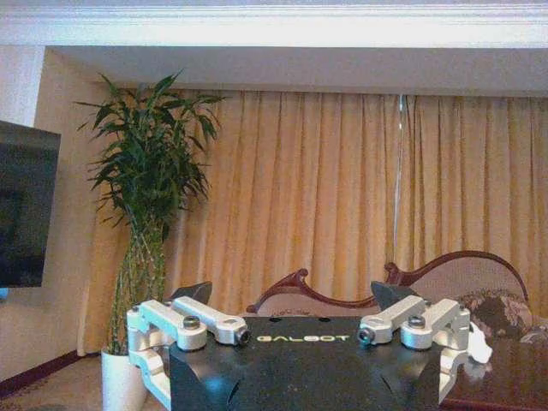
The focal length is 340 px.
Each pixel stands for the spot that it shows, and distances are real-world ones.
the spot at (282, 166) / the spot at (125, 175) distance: 1.25 metres
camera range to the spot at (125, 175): 2.03 metres
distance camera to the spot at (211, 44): 2.14 metres
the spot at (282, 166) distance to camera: 2.81 metres
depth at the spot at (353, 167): 2.75 metres
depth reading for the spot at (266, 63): 2.33 metres
